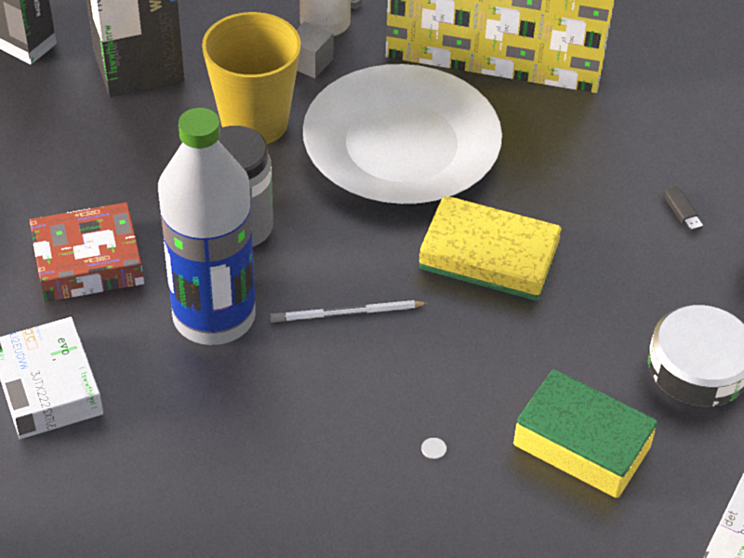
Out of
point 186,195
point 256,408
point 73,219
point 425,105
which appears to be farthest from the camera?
point 425,105

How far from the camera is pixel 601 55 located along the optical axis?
1.495 metres

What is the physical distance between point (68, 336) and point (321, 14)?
45.1 cm

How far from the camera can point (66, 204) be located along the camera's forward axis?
1420 mm

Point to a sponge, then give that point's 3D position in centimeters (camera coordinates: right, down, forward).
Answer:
(585, 432), at (16.5, 11.9, 122.9)

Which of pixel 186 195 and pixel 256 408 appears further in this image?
pixel 256 408

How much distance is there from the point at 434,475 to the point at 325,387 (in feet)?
0.398

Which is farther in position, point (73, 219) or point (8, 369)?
point (73, 219)

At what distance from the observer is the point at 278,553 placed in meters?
1.193

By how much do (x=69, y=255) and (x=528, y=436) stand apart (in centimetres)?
41.7

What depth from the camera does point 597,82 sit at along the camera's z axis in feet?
4.990

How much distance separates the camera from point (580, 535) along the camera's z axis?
1.210m

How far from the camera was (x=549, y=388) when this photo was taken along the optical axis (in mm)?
1256

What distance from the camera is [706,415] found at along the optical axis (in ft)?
4.219

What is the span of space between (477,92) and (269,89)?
212mm

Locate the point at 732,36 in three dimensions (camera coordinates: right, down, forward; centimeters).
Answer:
(36.1, -24.3, 159.2)

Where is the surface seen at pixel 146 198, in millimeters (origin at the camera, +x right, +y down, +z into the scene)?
(-202, -72, 1427)

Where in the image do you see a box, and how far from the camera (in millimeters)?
(47, 378), 1259 millimeters

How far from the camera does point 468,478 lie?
1241mm
